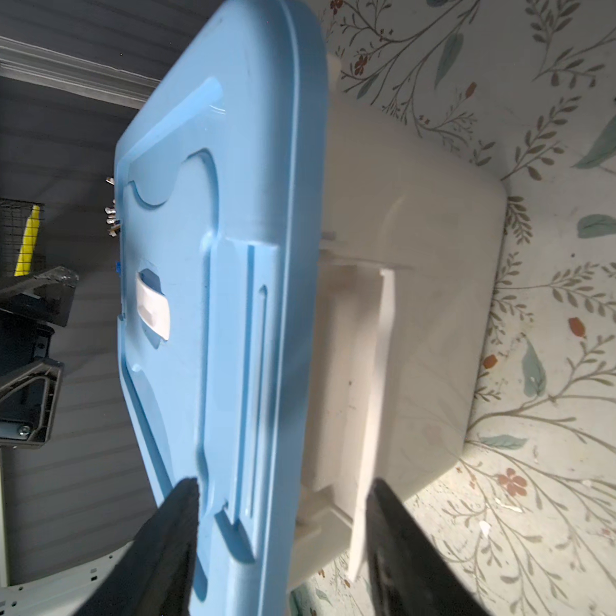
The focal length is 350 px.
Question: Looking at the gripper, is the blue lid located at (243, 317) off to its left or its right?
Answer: Left.

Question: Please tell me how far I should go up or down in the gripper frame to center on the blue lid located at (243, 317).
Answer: 34 mm up.

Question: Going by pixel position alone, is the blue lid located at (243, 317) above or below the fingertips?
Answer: Above.

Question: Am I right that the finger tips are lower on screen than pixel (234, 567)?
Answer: No.

